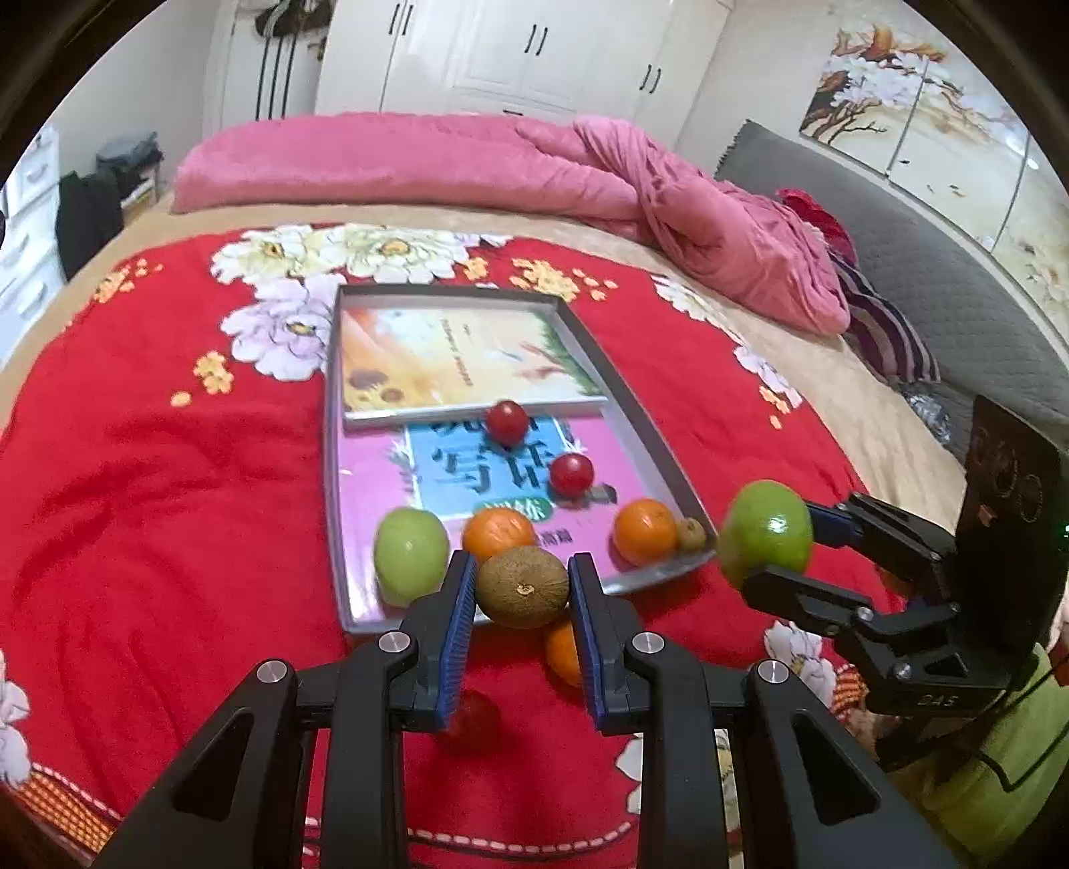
**Dragging both straight at the camera, does the green apple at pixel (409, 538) reach it after the small brown fruit at pixel (521, 586)?**
Yes

**By the rule that equal-sized things look smaller with distance, which of two equal-sized objects at these positions would seem largest, the green apple or the small brown fruit at pixel (521, 586)?**
The small brown fruit

